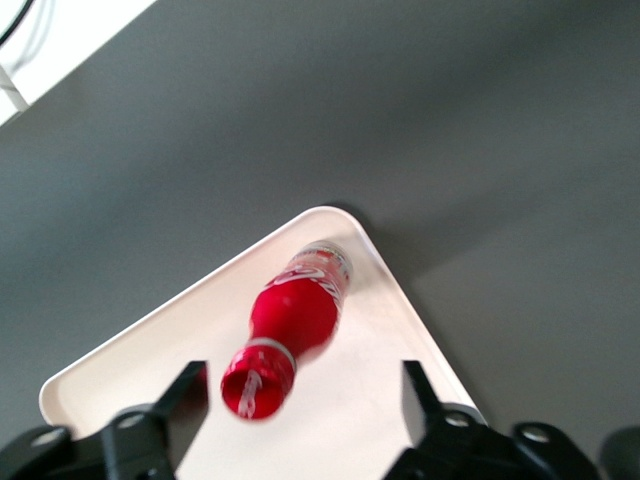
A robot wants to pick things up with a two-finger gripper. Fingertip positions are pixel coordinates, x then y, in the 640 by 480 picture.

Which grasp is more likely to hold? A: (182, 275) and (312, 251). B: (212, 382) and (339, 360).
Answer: B

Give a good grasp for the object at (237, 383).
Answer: [[230, 316], [327, 370]]

